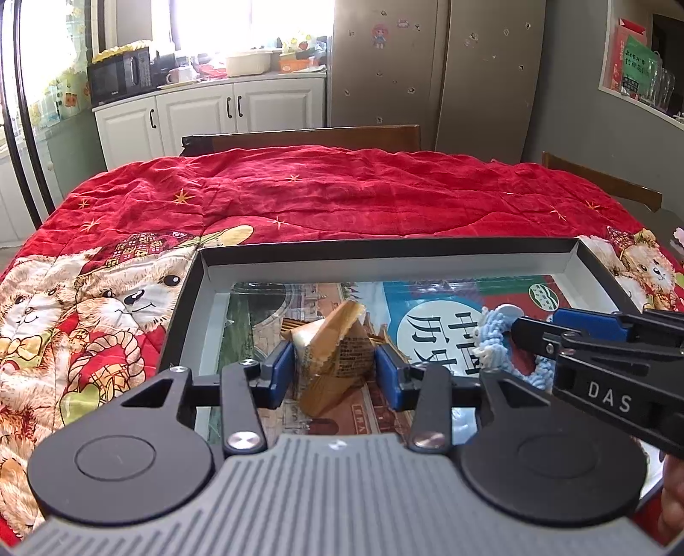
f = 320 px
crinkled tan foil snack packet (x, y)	(x=337, y=351)
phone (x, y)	Not visible.
